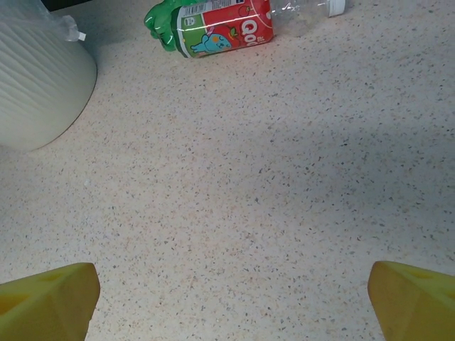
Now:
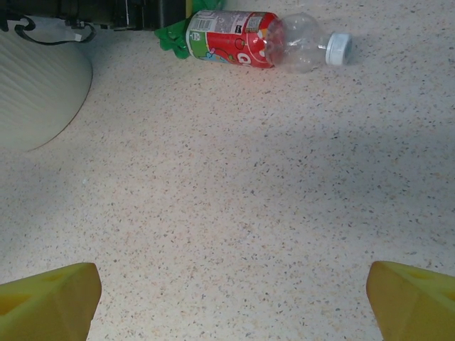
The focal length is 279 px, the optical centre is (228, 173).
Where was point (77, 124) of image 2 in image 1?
[80, 124]
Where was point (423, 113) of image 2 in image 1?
[440, 120]
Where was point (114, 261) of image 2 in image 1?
[114, 266]
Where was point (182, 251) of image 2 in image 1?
[182, 260]
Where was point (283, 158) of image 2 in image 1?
[289, 164]
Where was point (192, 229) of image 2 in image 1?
[193, 236]
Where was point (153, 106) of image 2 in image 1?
[156, 107]
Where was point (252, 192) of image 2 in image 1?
[256, 200]
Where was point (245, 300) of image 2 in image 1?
[246, 314]
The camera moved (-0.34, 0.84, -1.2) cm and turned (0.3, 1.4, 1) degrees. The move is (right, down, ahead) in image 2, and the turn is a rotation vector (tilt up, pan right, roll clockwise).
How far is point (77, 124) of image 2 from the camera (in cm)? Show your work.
In image 1: (80, 124)
Lens distortion: small
With the camera's turn undone = (80, 124) rotated by (-0.3, -1.4, -1) degrees = (70, 128)
Disparity in x = 70 − 77 = -7 px, too small to triangulate
Depth by eye ≈ 45.5 cm
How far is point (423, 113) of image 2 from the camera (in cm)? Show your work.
In image 1: (440, 120)
Lens distortion: small
With the camera's turn undone = (440, 120) rotated by (-0.3, -1.4, -1) degrees = (428, 119)
Disparity in y = 119 − 113 = 6 px, too small to triangulate
Depth by eye ≈ 26.3 cm
